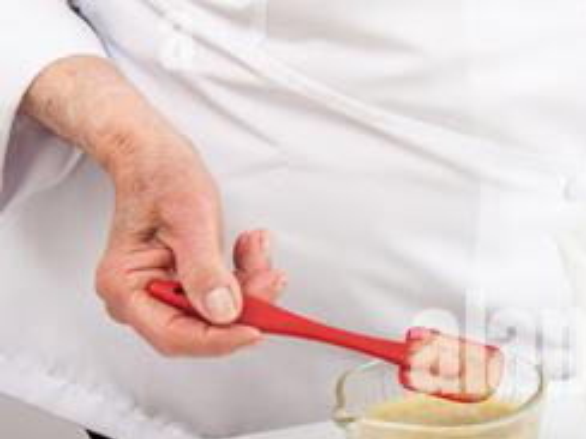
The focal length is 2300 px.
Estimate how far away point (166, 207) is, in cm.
137.4
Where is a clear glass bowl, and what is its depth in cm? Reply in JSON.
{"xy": [440, 437], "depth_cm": 134.4}
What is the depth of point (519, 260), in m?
1.556
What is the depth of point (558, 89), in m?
1.505
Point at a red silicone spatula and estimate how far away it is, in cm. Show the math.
Pixel: (409, 356)
Endpoints: (147, 286), (500, 380)
Span in the image = √((500 - 147)² + (380 - 286)²) = 365 px
Real span ≈ 21.8 cm
Depth = focal length × real span / span in the image = 2300 × 21.8 / 365 = 137.4 cm
